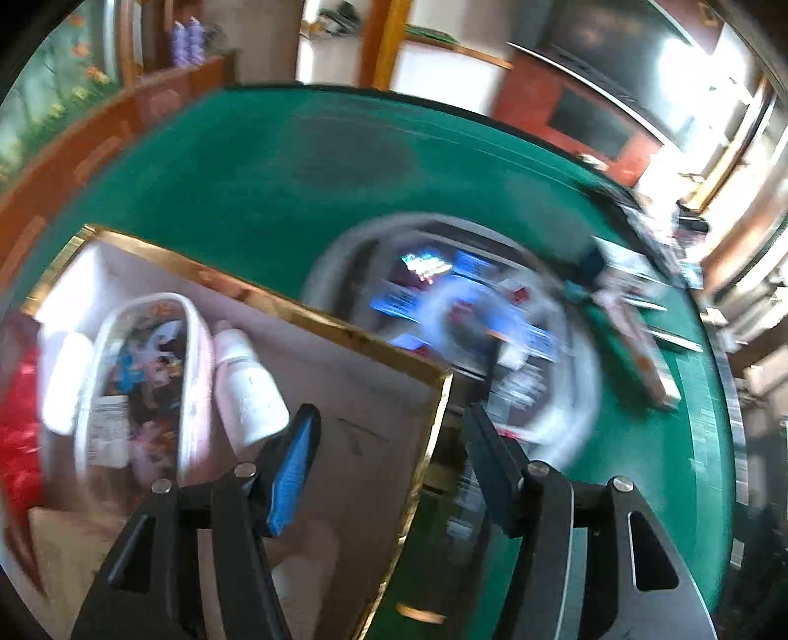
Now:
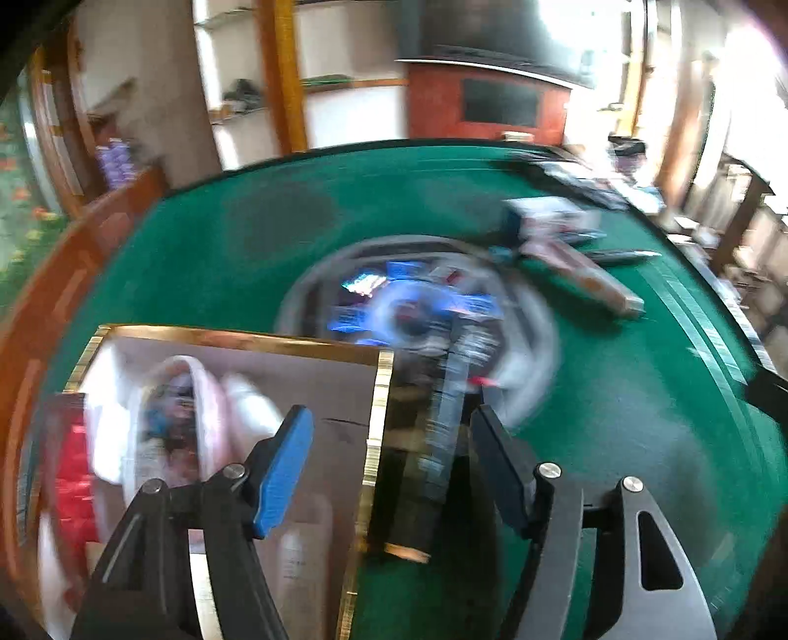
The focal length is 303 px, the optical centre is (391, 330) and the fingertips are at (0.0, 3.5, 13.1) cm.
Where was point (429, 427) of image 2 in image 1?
[461, 484]
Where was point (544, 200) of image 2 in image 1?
[627, 252]
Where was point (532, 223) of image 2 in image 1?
[612, 273]
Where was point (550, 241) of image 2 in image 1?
[620, 299]
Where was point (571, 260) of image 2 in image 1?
[632, 328]
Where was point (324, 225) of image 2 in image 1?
[395, 178]
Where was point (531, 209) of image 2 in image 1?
[616, 258]
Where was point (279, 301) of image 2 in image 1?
[321, 248]
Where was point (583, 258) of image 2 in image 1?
[643, 330]
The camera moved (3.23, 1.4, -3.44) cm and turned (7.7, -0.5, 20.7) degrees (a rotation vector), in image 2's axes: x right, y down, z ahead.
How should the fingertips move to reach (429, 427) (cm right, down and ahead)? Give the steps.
Match in image 1: (461, 484)
Lens distortion: too large to triangulate
Depth: about 15.6 cm
Right of the camera: about 2.0 cm
Down from the camera: about 5.2 cm
Offset = (right, down, depth) - fingertips = (2.0, 5.2, 15.6) - (0.0, 3.5, 13.1) = (2.0, 1.7, 2.5) cm
Between the fingers? no
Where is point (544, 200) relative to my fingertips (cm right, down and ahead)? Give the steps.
Match in image 1: (627, 252)
Lens distortion: too large to triangulate
Depth: about 25.5 cm
Right of the camera: about 15.3 cm
Down from the camera: about -13.1 cm
Offset = (right, down, depth) - fingertips = (15.3, -13.1, 25.5) - (0.0, 3.5, 13.1) = (15.3, -16.6, 12.4) cm
Between the fingers? no
